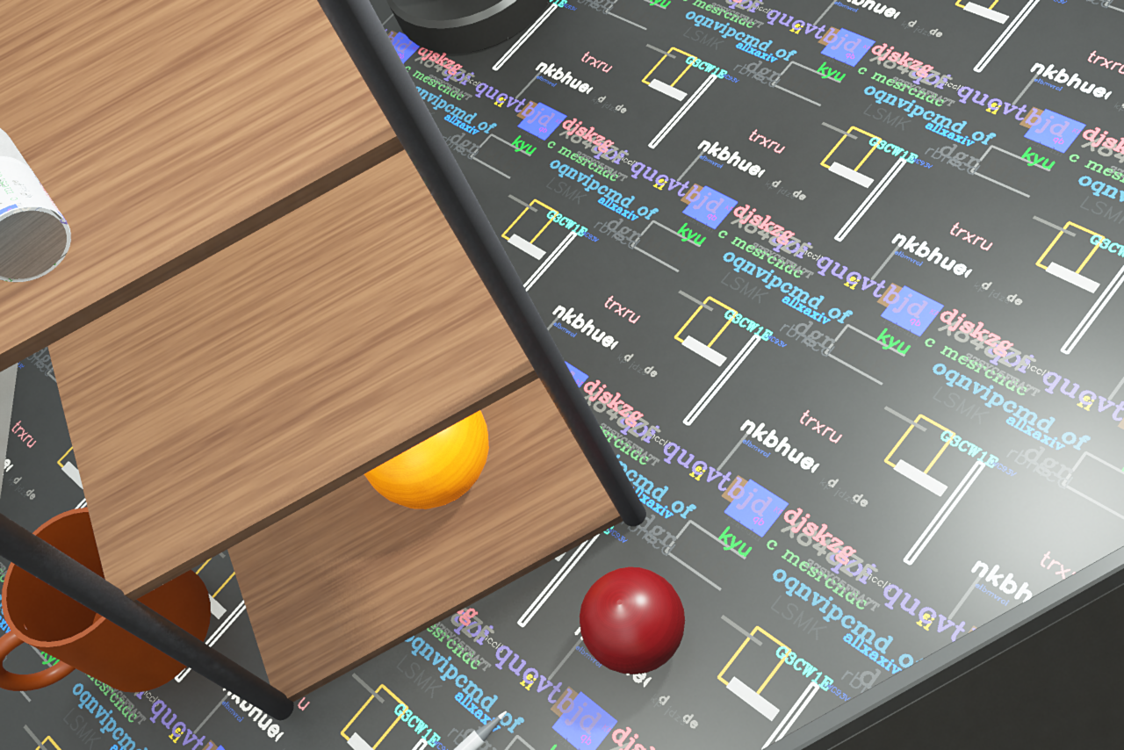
The distance between the lens and the ball at pixel 631,620 is 67.2 centimeters.
Judging by eye, the surface at 385,395 is 62.9 centimeters from the camera.
The distance from the ball at pixel 631,620 to the surface at 22,495 is 46.8 centimeters.
